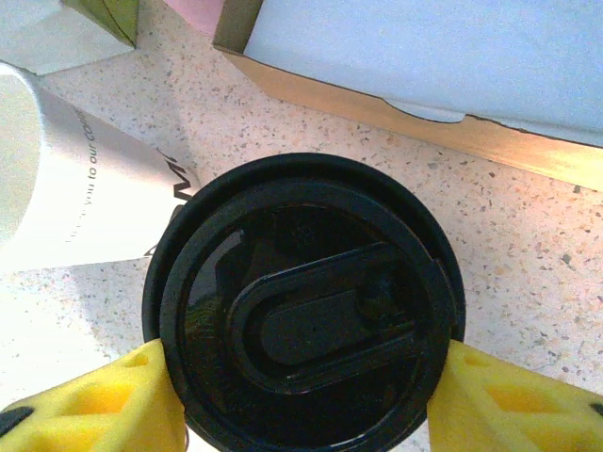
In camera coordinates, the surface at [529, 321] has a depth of 0.163 m.
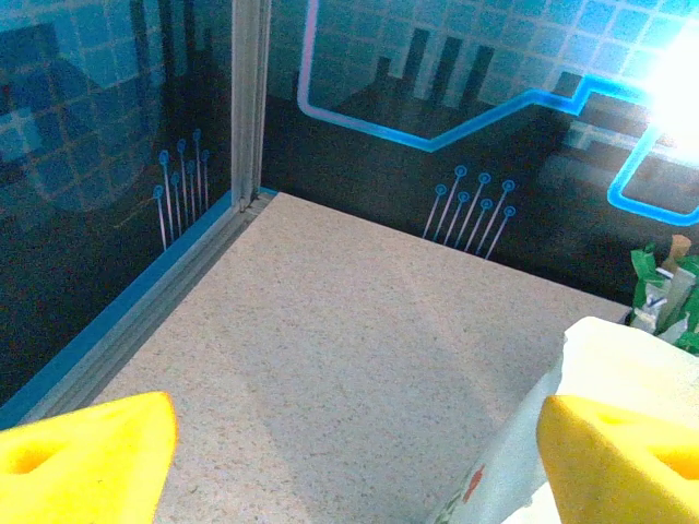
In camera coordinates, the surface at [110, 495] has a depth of 0.071 m.
